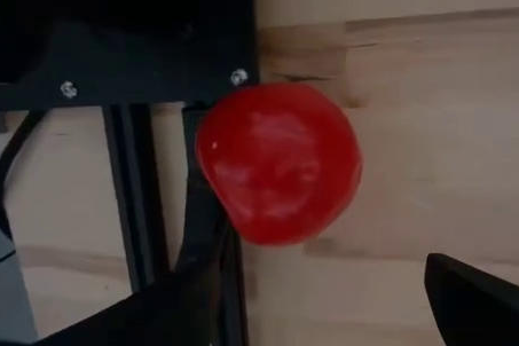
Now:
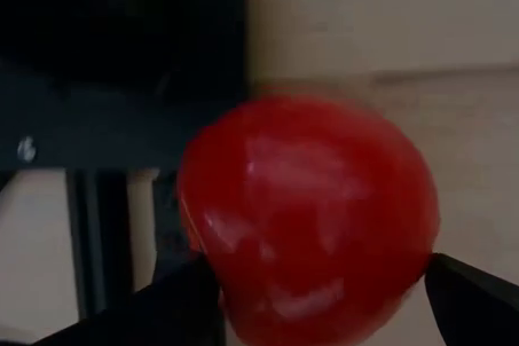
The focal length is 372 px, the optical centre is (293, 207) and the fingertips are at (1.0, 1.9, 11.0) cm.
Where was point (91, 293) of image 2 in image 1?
[132, 209]
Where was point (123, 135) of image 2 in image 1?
[156, 74]
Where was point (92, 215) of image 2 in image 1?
[128, 142]
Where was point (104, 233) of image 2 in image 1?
[139, 157]
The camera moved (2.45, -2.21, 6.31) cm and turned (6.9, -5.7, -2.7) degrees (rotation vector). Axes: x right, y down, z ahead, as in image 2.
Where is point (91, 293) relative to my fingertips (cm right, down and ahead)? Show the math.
Match in image 1: (132, 209)
Lens distortion: small
Corrected for the turn = (132, 209) rotated by (-6.9, 5.7, 2.7) degrees = (172, 247)
Shift in x = 172 − 91 = 81 px
Pixels from centre = 172 − 293 = -121 px
Depth = (focal length × move right − pixels from centre × move ahead) / shift = (372 × 2.45 − (-121) × 6.31) / 81 = (911.4 − (-763.51)) / 81 = 1674.91 / 81 = 20.7 cm
Right of the camera ≈ -11.4 cm
Down from the camera ≈ 4.8 cm
From the fingertips = (right, down, depth) − fingertips = (-11.4, 4.8, 20.7) − (1.0, 1.9, 11.0) = (-12.4, 2.9, 9.7) cm
Between the fingers? no
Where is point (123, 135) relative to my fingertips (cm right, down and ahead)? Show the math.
Match in image 1: (156, 74)
Lens distortion: small
Corrected for the turn = (156, 74) rotated by (-6.9, 5.7, 2.7) degrees = (206, 121)
Shift in x = 206 − 123 = 83 px
Pixels from centre = 206 − 293 = -87 px
Depth = (focal length × move right − pixels from centre × move ahead) / shift = (372 × 2.45 − (-87) × 6.31) / 83 = (911.4 − (-548.97)) / 83 = 1460.37 / 83 = 17.6 cm
Right of the camera = (x − centre x) × depth / focal length = (123 − 293) × 17.6 / 372 = -8.0 cm
Down from the camera = (y − centre y) × depth / focal length = (135 − 207) × 17.6 / 372 = -3.4 cm
From the fingertips = (right, down, depth) − fingertips = (-8.0, -3.4, 17.6) − (1.0, 1.9, 11.0) = (-9.0, -5.3, 6.6) cm
Between the fingers? no
